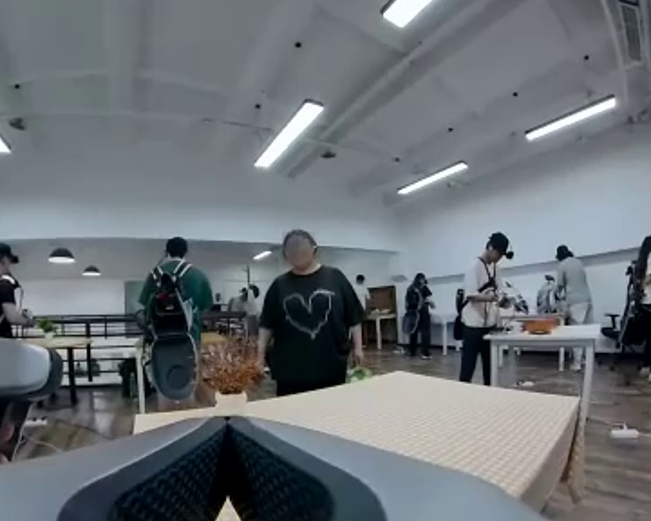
Compute the norm of the vector from the spot at pixel column 185, row 38 to the spot at pixel column 35, row 105.
A. 3.9 meters B. 2.0 meters
B
If I'm looking through this camera, how far away is the spot at pixel column 396, row 132?
A. 3.9 meters B. 2.2 meters C. 7.0 meters
A
What's the camera depth reading for the spot at pixel column 185, row 38?
A. 5.5 meters B. 2.8 meters C. 2.0 meters D. 3.9 meters
C
